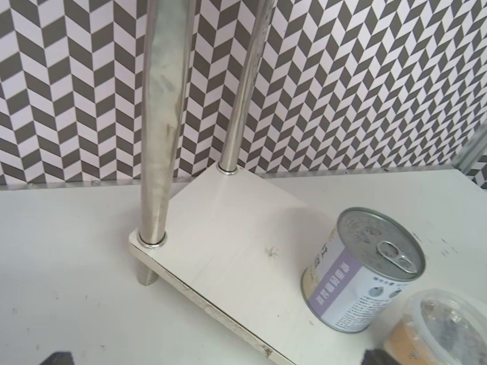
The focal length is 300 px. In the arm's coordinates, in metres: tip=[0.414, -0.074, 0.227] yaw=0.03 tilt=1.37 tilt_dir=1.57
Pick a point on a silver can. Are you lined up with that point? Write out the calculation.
Silver can: pixel (361, 272)
Going straight down, the gripper lands: below the picture
Gap right in the picture ≈ 0.146 m
Gap up in the picture ≈ 0.110 m
Picture right, in the arm's axes = (cos(yaw), sin(yaw)) = (cos(0.03), sin(0.03)) = (1.000, 0.030)
Picture up, in the arm's axes = (-sin(yaw), cos(yaw)) = (-0.030, 1.000)
Move = gap right · picture right + gap up · picture up = 0.146 · (1.000, 0.030) + 0.110 · (-0.030, 1.000) = (0.143, 0.114) m
Goal = tip + move = (0.414, -0.074) + (0.143, 0.114) = (0.557, 0.040) m
Length of the move = √(0.143² + 0.114²) = 0.183 m
Lined up (within 0.02 m)? 0.183 ≥ 0.02, so no
